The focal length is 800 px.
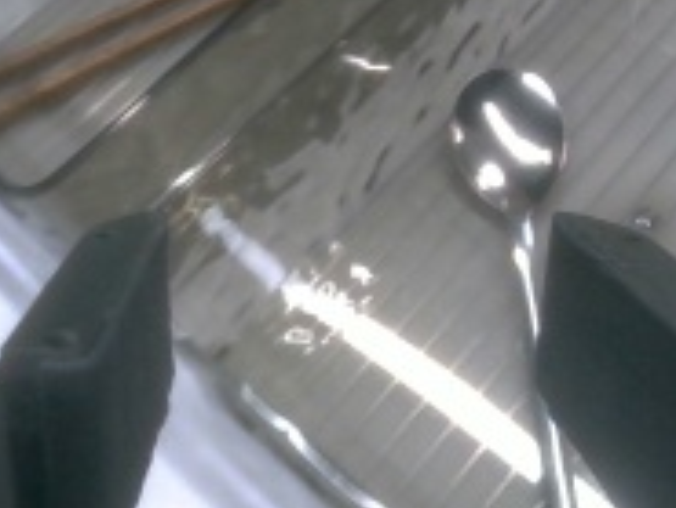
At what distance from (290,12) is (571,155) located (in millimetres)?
107

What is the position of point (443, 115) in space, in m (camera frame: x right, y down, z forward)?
(0.037, -0.049, 0.279)

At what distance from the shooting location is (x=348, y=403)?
23.8 cm

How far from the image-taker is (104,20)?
32.2 centimetres

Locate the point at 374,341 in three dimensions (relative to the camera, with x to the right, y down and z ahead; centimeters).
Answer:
(1.1, 2.7, 24.7)

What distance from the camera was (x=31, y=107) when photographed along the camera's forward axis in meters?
0.31

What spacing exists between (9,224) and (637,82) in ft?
0.76

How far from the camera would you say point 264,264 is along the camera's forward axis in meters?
0.24

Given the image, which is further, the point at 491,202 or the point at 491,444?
the point at 491,202

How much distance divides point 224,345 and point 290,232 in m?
0.04

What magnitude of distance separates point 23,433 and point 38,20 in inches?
12.29

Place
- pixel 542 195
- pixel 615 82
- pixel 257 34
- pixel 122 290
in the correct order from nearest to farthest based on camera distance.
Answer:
pixel 122 290 < pixel 257 34 < pixel 542 195 < pixel 615 82

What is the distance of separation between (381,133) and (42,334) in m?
0.19

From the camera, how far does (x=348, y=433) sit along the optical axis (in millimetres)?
234

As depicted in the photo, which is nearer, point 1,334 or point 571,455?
point 571,455

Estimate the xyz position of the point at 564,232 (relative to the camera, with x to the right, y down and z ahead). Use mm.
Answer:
(26, -3, 93)

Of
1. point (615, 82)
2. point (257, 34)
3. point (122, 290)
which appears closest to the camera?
point (122, 290)

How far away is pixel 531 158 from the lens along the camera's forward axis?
253mm

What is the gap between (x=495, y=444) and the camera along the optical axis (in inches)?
8.97

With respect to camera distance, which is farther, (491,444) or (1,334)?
(1,334)

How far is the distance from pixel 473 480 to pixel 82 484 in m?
0.17

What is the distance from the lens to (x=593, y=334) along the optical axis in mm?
88

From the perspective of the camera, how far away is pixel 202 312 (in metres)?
0.23
